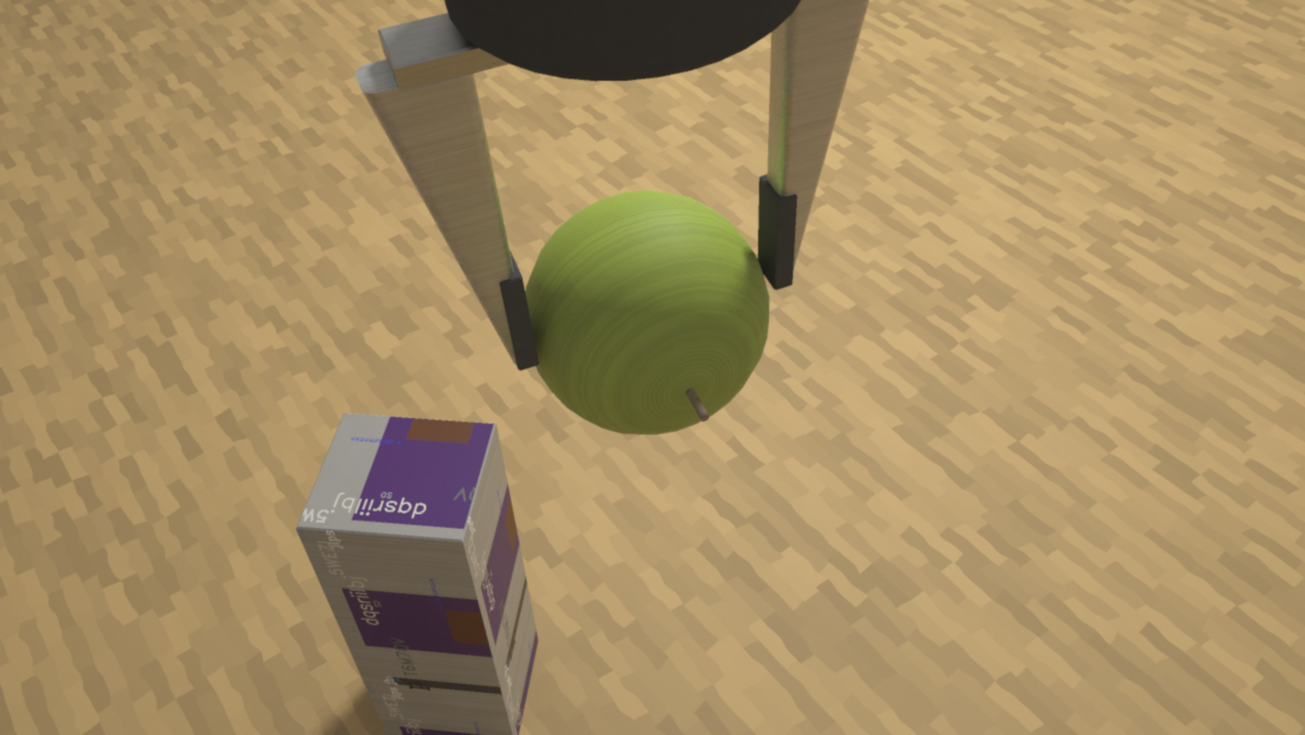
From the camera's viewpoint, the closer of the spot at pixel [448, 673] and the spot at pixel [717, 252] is the spot at pixel [717, 252].
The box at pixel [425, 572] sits 0.459 m from the camera.
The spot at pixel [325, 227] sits 0.891 m from the camera.
